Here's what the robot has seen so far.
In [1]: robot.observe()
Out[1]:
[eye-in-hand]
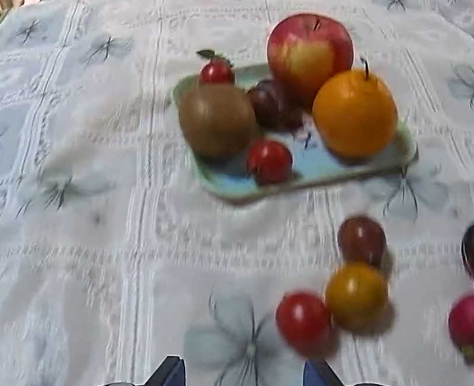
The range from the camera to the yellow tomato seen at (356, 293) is 24.3 centimetres.
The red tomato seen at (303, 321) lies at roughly 23.7 centimetres from the camera.
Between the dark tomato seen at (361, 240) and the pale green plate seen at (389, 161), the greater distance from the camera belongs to the pale green plate.
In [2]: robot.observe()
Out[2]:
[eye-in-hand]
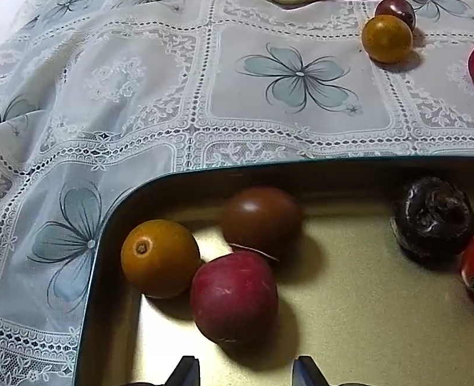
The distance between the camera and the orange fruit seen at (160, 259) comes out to 19.4 centimetres.
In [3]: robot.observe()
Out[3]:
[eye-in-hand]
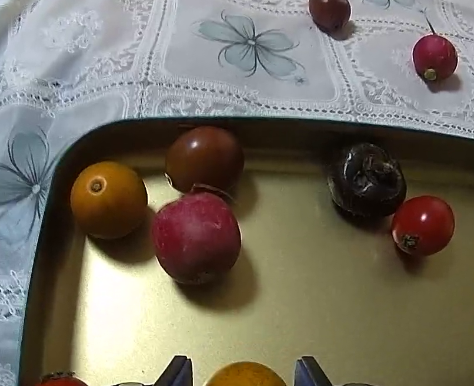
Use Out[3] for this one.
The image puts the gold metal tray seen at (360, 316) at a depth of 20.7 centimetres.
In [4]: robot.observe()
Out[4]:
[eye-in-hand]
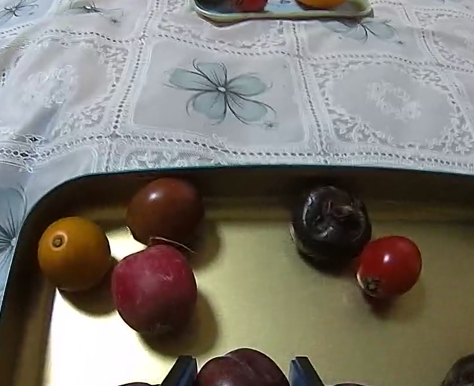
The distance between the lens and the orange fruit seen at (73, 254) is 19.8 centimetres.
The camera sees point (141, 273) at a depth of 19.0 centimetres.
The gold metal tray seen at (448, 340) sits 20.8 centimetres from the camera.
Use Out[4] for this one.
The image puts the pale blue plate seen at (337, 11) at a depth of 41.9 centimetres.
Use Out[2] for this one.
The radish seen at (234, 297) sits 17.7 centimetres from the camera.
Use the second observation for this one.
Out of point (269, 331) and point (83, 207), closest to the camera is point (269, 331).
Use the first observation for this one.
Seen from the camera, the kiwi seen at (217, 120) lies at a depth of 32.1 centimetres.
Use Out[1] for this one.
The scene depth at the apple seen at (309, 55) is 34.6 centimetres.
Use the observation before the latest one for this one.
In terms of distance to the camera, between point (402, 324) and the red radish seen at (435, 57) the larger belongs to the red radish seen at (435, 57).
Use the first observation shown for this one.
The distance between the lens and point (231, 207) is 31.7 centimetres.
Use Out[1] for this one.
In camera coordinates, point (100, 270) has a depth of 26.6 centimetres.
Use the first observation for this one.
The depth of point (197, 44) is 47.6 centimetres.
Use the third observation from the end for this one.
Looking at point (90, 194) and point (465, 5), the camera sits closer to point (90, 194).
